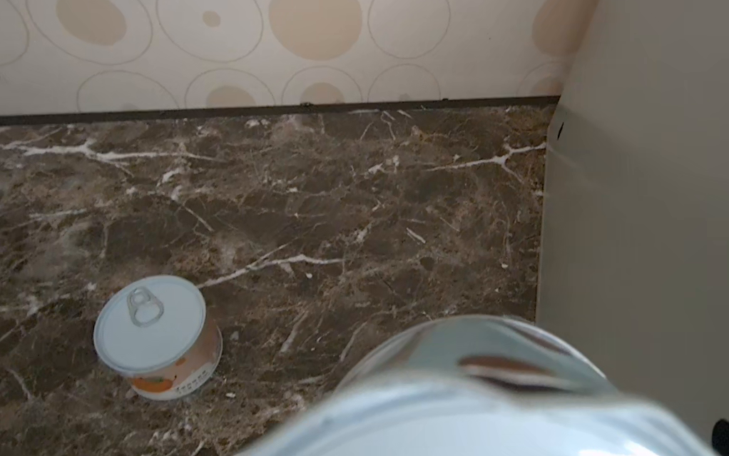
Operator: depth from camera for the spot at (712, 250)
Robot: That's 7.0 in.
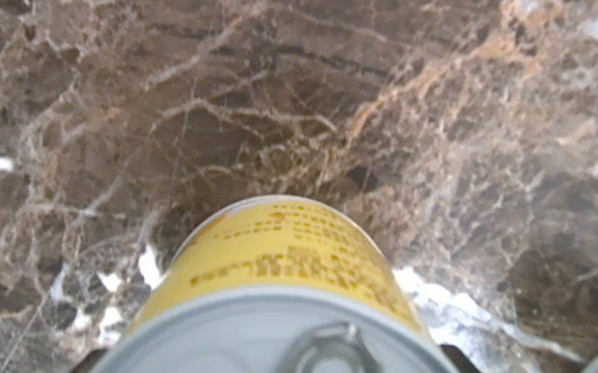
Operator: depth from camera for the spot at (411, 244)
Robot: That's 5.0 in.
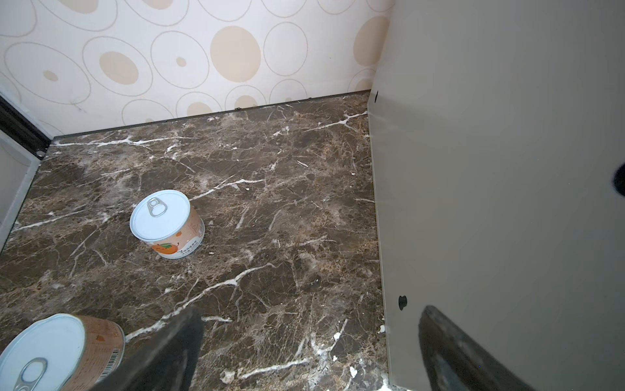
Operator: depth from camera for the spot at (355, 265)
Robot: That's 13.3 in.
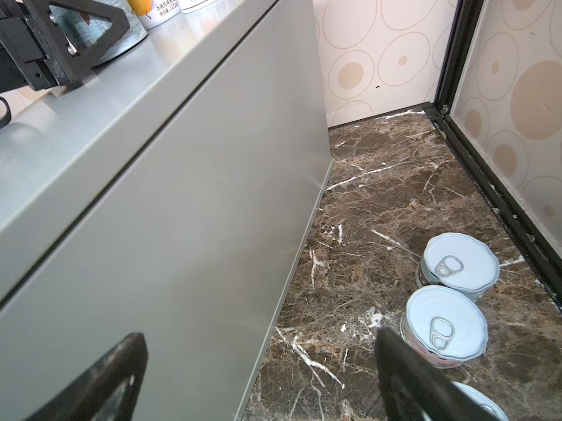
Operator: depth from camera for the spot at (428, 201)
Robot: That's 17.5 in.
